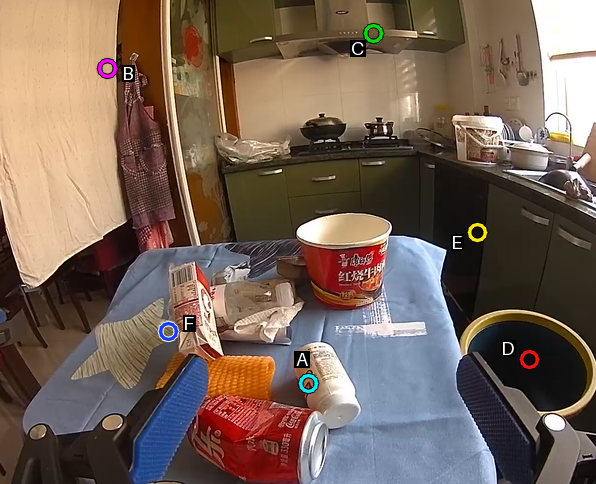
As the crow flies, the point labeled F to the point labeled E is 1180 millimeters.
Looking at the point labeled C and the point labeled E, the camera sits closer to the point labeled E.
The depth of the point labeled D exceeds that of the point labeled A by 127 millimeters.
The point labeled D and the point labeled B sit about 1882 millimeters from each other.
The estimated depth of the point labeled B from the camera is 1111 millimeters.
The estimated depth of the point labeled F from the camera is 425 millimeters.
